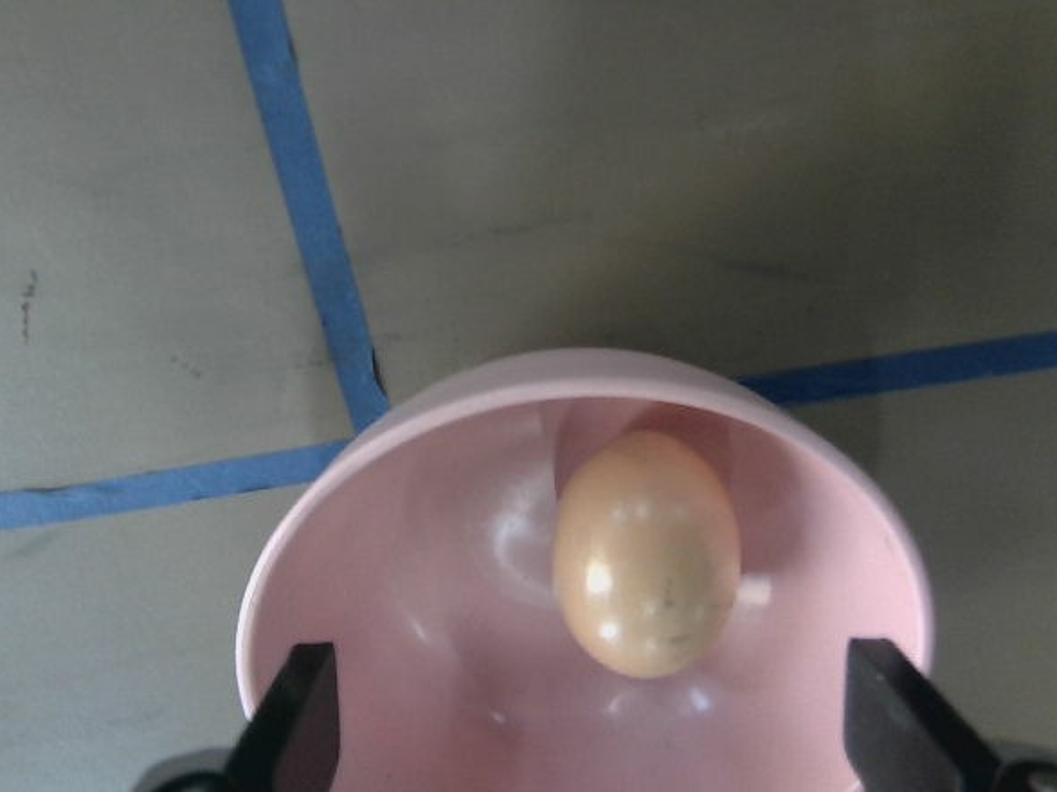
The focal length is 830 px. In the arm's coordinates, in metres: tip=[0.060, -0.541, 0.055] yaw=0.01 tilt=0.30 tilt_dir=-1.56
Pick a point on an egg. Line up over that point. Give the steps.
Egg: at (647, 540)
Going straight down, the gripper lands at: (578, 579)
Gap right in the picture ~ 0.014 m
Gap up in the picture ~ 0.011 m
Picture right, in the arm's axes = (cos(yaw), sin(yaw)) = (cos(0.01), sin(0.01)) = (1.000, 0.010)
Picture up, in the arm's axes = (-sin(yaw), cos(yaw)) = (-0.010, 1.000)
Move = gap right * picture right + gap up * picture up = 0.014 * (1.000, 0.010) + 0.011 * (-0.010, 1.000) = (0.014, 0.011) m
New position = tip + move = (0.060, -0.541) + (0.014, 0.011) = (0.074, -0.530) m
Distance to move = sqrt(0.014**2 + 0.011**2) = 0.018 m
Lined up before moving (within 0.02 m)? 0.018 < 0.02, so yes
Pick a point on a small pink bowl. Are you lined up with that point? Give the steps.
Small pink bowl: at (411, 558)
Going straight down, the gripper lands at: (578, 579)
Gap right in the picture ~ -0.039 m
Gap up in the picture ~ -0.005 m, after correcting for the viewing angle (in raw pixels, the point is above the landing spot)
Picture right, in the arm's axes = (cos(yaw), sin(yaw)) = (cos(0.01), sin(0.01)) = (1.000, 0.010)
Picture up, in the arm's axes = (-sin(yaw), cos(yaw)) = (-0.010, 1.000)
Move = gap right * picture right + gap up * picture up = -0.039 * (1.000, 0.010) + (-0.005) * (-0.010, 1.000) = (-0.039, -0.005) m
New position = tip + move = (0.060, -0.541) + (-0.039, -0.005) = (0.021, -0.546) m
Distance to move = sqrt((-0.039)**2 + (-0.005)**2) = 0.039 m
Lined up (within 0.02 m)? 0.039 >= 0.02, so no
